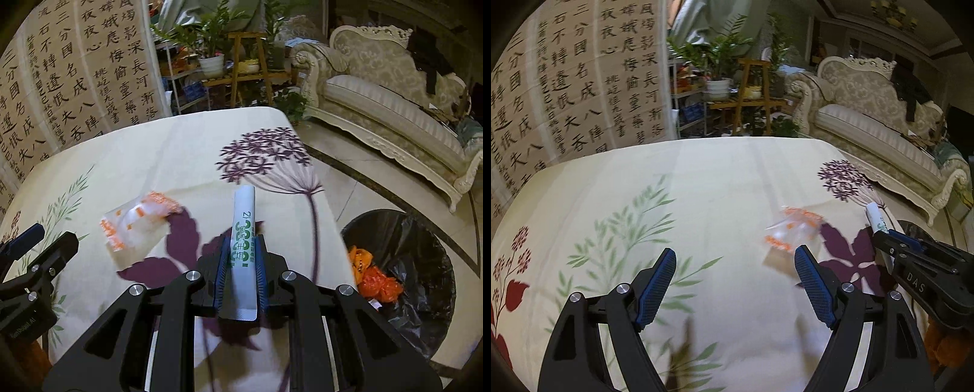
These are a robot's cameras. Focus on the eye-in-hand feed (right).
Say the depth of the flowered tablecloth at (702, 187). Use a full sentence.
The distance between the lens and the flowered tablecloth at (702, 187) is 0.232 meters.

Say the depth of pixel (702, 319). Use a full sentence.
The distance between the lens and pixel (702, 319) is 0.122 meters.

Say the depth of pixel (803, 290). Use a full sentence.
The distance between the lens and pixel (803, 290) is 0.140 meters.

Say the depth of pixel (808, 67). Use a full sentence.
The distance between the lens and pixel (808, 67) is 3.093 meters.

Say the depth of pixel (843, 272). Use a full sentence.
The distance between the lens and pixel (843, 272) is 0.150 meters.

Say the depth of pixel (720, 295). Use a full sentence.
The distance between the lens and pixel (720, 295) is 0.138 meters.

